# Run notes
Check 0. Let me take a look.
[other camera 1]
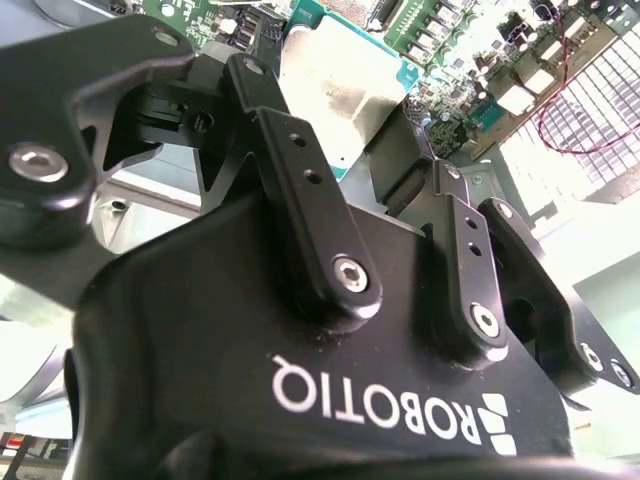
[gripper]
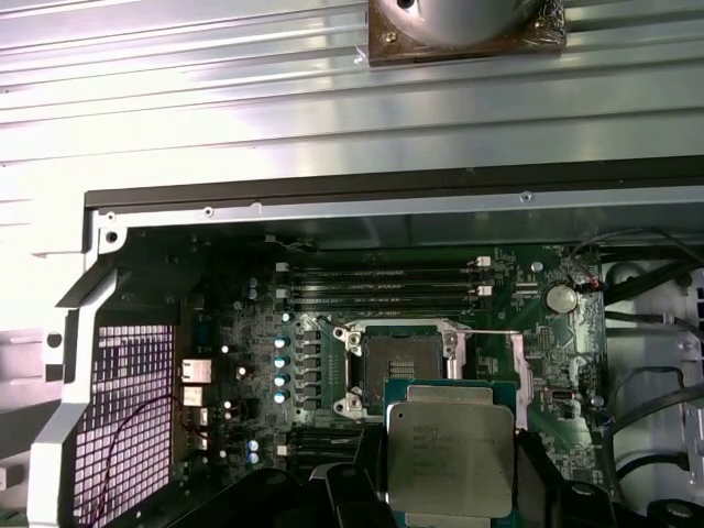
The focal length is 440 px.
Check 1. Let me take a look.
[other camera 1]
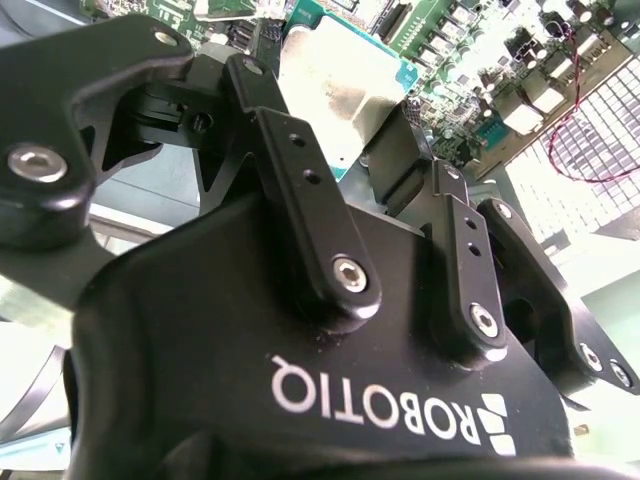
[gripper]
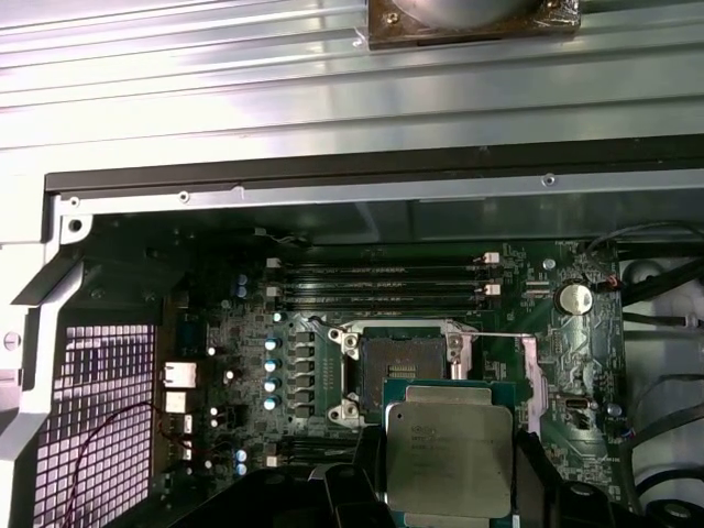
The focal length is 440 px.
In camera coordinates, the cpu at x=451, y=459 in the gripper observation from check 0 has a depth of 141 mm.
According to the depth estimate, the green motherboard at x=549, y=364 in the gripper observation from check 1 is 284 mm from the camera.
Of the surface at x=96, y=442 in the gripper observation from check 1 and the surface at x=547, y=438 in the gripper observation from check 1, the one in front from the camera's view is the surface at x=96, y=442 in the gripper observation from check 1.
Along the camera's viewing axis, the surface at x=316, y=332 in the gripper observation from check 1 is 310 mm out.
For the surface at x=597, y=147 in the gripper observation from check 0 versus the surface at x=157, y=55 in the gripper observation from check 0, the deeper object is the surface at x=157, y=55 in the gripper observation from check 0.
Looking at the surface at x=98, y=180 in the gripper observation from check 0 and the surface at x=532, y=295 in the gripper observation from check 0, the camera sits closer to the surface at x=532, y=295 in the gripper observation from check 0.
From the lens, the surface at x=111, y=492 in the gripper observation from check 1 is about 248 mm away.
